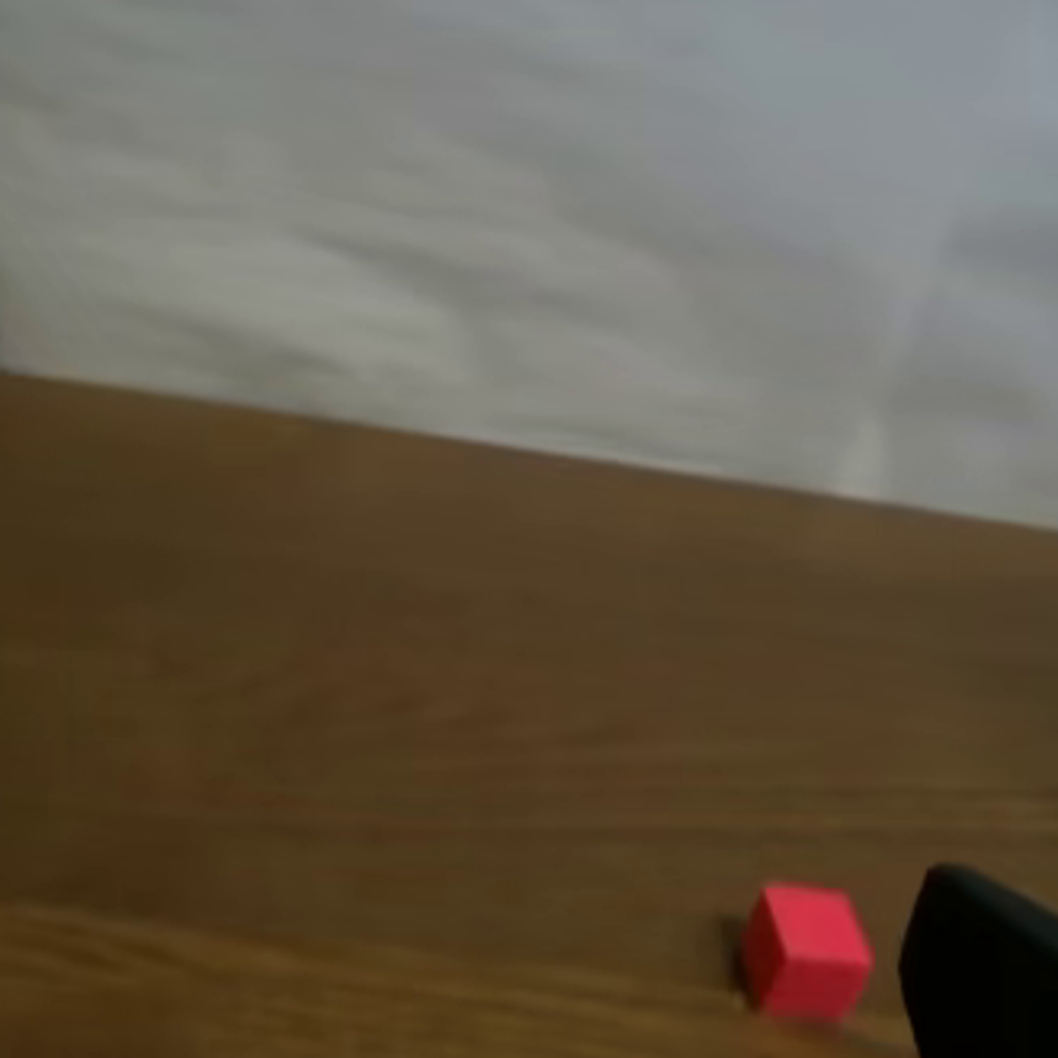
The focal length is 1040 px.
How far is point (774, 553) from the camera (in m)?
0.57
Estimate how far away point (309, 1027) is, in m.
0.28
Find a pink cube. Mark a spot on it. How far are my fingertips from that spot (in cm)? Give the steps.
Where the fingertips would meet: pixel (393, 929), depth: about 9.6 cm
Pink cube: pixel (803, 940), depth: about 30.1 cm
Forward = object depth - fingertip depth = 30.1 - 9.6 = 20.5 cm
Right of the fingertips: about 12.0 cm
Down from the fingertips: about 8.0 cm
Total distance = sqrt(forward^2 + right^2 + down^2) = sqrt(20.5^2 + 12.0^2 + 8.0^2) = 25.1 cm
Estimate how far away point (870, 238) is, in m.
0.58
